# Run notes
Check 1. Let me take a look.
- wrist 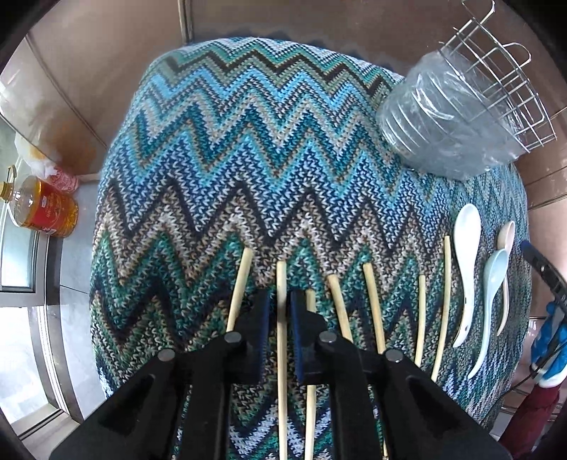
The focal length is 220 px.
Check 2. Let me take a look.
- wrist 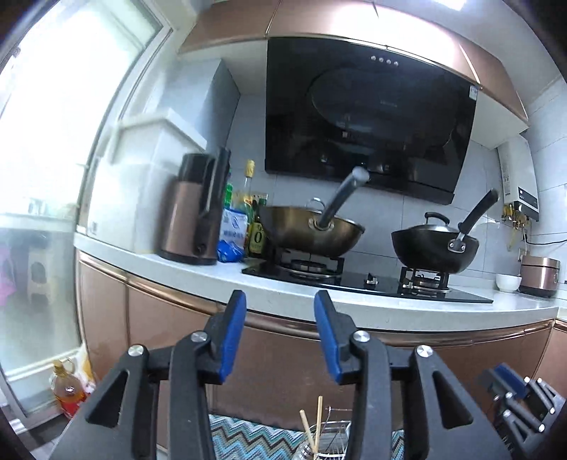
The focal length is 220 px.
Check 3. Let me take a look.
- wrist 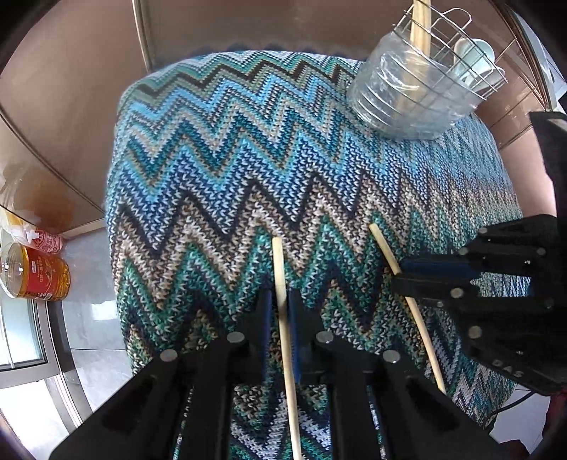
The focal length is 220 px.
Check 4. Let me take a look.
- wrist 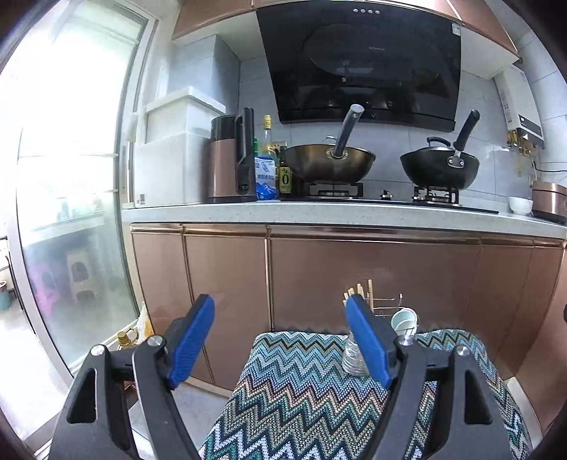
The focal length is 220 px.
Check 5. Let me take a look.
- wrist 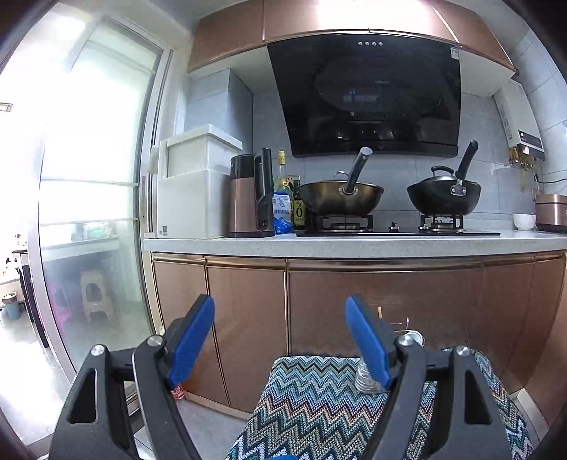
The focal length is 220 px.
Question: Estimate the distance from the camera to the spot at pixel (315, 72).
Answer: 71.7 centimetres

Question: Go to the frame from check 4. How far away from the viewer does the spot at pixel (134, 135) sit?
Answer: 58.8 centimetres

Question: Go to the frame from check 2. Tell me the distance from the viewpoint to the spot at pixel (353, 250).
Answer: 92.2 centimetres

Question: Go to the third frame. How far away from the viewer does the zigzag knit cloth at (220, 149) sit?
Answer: 13.7 centimetres

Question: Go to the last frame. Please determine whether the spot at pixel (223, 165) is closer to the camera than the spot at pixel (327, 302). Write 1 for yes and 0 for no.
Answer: 0

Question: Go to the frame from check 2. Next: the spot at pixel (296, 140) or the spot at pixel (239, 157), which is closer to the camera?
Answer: The spot at pixel (296, 140)

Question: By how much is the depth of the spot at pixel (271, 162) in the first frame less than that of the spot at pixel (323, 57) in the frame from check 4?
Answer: 46.8 centimetres

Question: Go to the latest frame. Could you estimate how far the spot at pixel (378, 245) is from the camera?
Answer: 49.1 centimetres

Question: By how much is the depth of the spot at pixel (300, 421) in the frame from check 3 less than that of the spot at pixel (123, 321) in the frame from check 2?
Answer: 32.4 centimetres

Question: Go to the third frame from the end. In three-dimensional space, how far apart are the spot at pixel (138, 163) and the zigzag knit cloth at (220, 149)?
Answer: 5.9 centimetres

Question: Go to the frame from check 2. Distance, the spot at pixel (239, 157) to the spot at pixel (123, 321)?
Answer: 87.3 centimetres

